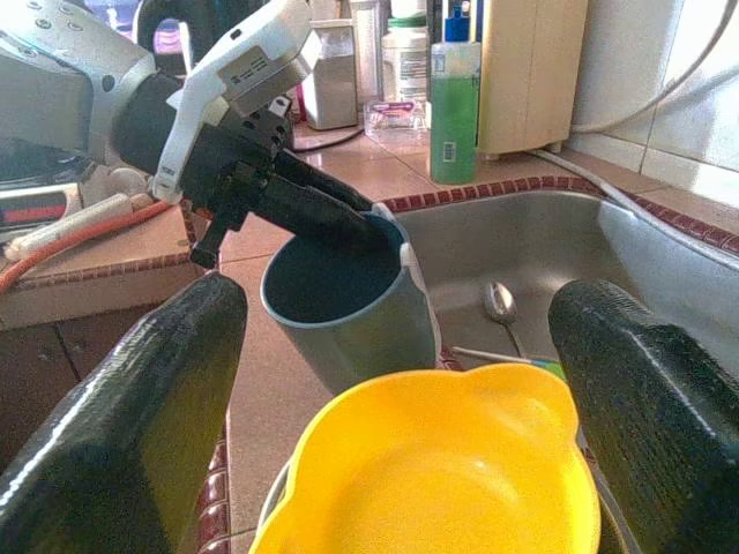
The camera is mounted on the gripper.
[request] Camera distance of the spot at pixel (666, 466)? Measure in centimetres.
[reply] 6.3 centimeters
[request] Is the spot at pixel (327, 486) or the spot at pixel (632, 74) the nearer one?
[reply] The spot at pixel (327, 486)
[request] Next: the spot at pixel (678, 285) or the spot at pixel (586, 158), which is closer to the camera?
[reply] The spot at pixel (678, 285)
